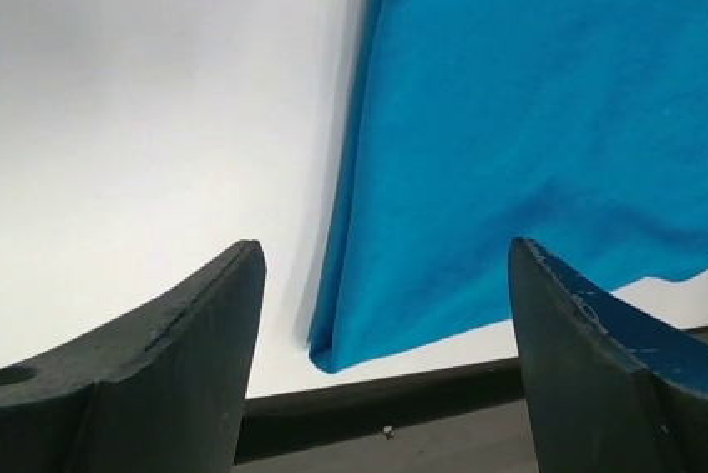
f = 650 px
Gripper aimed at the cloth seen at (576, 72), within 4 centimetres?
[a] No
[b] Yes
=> a
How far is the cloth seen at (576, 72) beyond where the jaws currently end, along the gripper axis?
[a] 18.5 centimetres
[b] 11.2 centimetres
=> b
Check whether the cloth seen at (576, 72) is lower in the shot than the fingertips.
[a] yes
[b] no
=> b
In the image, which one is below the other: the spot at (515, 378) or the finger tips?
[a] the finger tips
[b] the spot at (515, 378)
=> b
